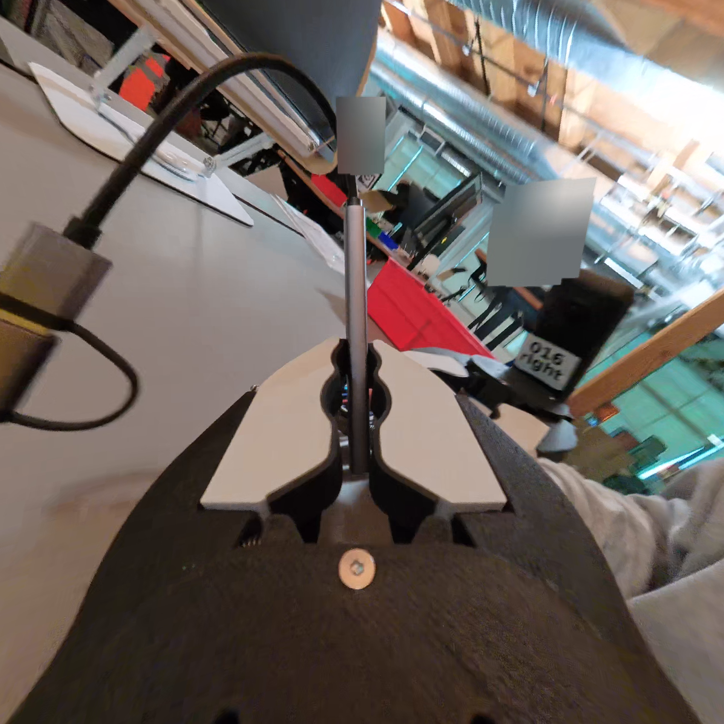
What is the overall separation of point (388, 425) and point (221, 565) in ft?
0.153

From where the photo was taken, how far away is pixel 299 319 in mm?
352

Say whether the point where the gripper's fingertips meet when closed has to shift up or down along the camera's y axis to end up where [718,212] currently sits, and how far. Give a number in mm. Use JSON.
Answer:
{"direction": "up", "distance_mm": 1544}

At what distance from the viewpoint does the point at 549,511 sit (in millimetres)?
62

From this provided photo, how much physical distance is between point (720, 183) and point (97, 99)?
458.4cm

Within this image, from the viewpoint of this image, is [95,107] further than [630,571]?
Yes

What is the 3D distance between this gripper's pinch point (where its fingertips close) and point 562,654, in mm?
117

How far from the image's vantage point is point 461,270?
4.732 m

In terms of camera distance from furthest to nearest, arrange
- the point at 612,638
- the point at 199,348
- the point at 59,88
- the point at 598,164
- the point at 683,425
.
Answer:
the point at 683,425 → the point at 598,164 → the point at 59,88 → the point at 199,348 → the point at 612,638

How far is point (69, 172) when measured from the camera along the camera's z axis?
9.50 inches

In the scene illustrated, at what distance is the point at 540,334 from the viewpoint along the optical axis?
0.218 meters

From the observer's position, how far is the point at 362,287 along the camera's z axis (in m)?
0.119

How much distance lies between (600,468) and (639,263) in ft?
9.344

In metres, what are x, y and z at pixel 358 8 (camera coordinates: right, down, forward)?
(-0.005, -0.457, 0.392)

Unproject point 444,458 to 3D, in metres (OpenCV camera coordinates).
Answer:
(0.020, 0.023, 0.073)

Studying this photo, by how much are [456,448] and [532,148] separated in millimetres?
5612

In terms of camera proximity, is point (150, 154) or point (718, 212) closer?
point (150, 154)

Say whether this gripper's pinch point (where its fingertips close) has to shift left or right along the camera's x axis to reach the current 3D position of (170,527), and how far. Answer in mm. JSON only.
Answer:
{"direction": "left", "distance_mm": 36}

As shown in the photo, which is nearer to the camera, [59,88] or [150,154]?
[150,154]

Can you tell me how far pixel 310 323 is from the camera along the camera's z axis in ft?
1.197

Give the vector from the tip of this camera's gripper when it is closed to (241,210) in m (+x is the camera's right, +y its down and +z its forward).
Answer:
(-0.187, -0.227, 0.332)

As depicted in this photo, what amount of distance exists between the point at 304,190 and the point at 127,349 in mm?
2755

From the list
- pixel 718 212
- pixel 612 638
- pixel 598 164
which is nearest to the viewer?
pixel 612 638

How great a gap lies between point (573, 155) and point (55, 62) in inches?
209.02

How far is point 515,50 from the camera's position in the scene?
3.812m

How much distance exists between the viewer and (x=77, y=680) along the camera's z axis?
0.041 metres

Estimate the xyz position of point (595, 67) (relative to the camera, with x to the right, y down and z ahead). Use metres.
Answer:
(1.695, -2.139, 2.208)
